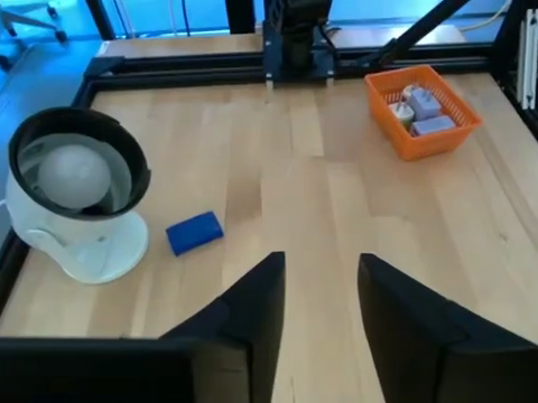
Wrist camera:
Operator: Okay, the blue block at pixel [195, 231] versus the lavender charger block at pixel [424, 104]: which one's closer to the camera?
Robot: The blue block
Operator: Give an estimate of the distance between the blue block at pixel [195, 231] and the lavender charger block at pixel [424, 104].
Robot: Approximately 36.5 cm
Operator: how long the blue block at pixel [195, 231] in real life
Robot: Approximately 6.1 cm
